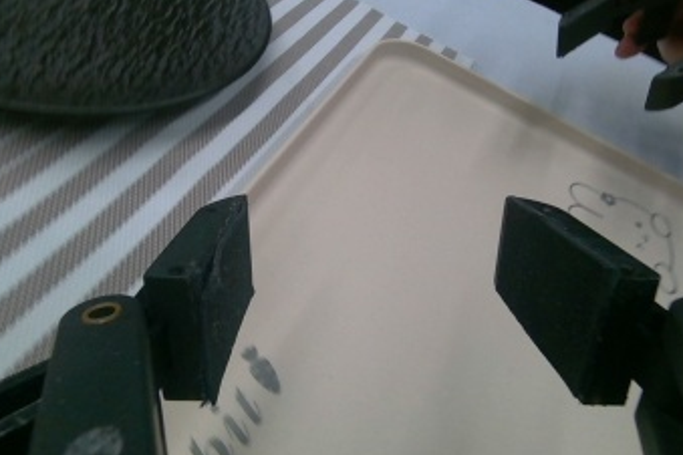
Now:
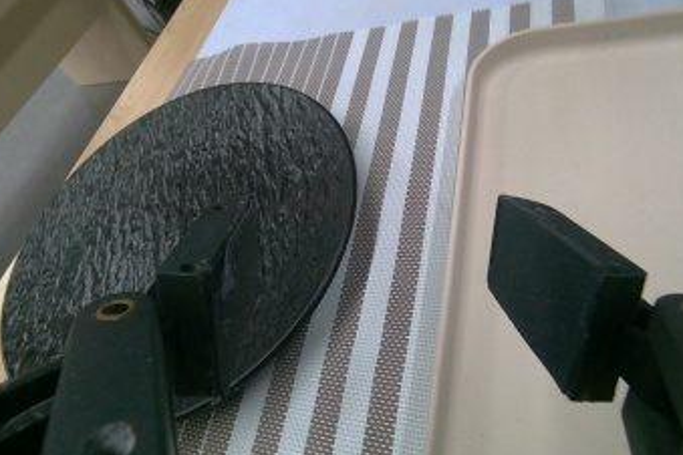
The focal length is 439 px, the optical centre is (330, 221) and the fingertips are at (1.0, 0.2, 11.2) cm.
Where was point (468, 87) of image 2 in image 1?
[364, 57]
